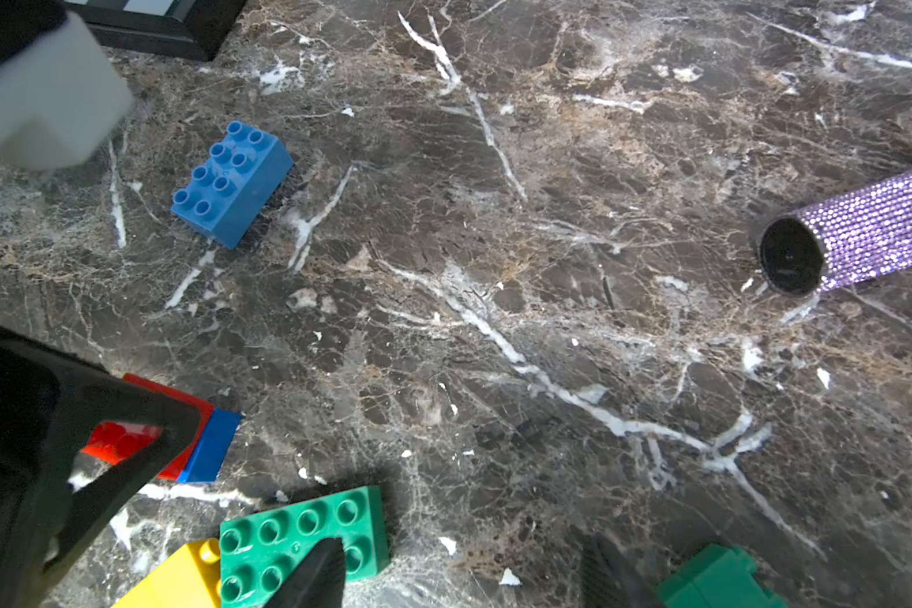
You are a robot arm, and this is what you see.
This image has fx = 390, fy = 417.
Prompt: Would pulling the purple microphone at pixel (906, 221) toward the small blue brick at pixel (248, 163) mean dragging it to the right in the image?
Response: no

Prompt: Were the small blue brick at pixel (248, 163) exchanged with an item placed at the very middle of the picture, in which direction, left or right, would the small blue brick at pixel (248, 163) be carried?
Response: right

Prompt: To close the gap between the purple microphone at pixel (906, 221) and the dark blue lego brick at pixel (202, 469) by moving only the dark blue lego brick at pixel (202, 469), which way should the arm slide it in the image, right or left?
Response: right

